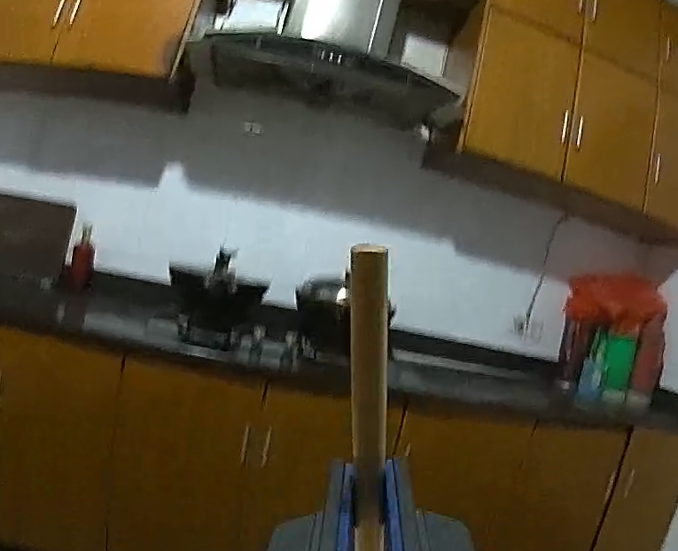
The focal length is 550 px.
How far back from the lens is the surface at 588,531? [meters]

In this image, the depth of the surface at 588,531 is roughly 1.55 meters.

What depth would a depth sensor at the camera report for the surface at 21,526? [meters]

The picture puts the surface at 21,526 at a depth of 1.28 meters.

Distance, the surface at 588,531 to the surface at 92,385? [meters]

Going straight from the surface at 588,531 to the surface at 92,385 covers 1.61 meters.

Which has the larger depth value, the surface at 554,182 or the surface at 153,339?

Of the surface at 554,182 and the surface at 153,339, the more remote from the camera is the surface at 554,182.

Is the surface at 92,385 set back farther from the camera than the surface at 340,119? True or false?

False

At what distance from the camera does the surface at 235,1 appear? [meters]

From the viewpoint of this photo, the surface at 235,1 is 1.88 meters away.

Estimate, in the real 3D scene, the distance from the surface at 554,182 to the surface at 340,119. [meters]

The Euclidean distance from the surface at 554,182 to the surface at 340,119 measures 0.80 meters.

